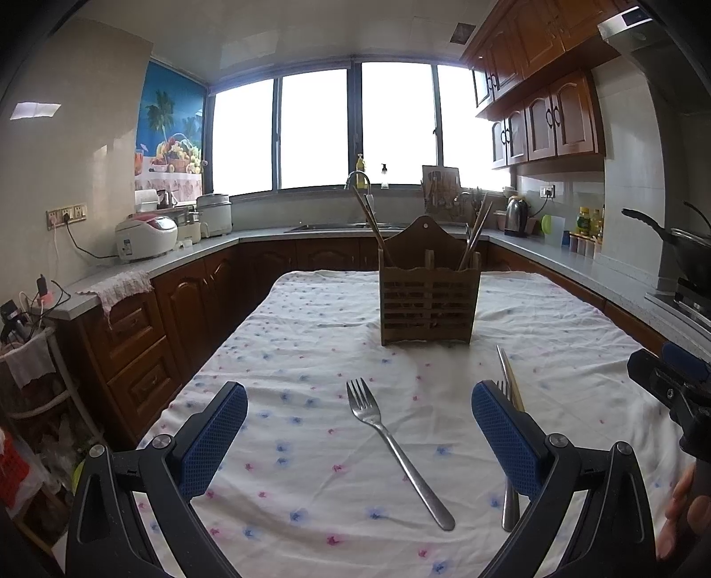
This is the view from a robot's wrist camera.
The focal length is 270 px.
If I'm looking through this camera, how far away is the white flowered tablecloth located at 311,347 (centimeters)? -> 40.0 cm
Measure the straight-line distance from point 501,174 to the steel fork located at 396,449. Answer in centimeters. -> 232.7 cm
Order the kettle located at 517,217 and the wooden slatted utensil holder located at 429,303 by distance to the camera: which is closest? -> the wooden slatted utensil holder
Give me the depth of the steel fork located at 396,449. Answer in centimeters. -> 22.1 cm
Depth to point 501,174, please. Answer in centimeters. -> 186.2 cm
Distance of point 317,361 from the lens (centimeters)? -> 36.3 cm
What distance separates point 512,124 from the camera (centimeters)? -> 129.2 cm
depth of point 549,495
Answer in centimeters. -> 4.1 cm
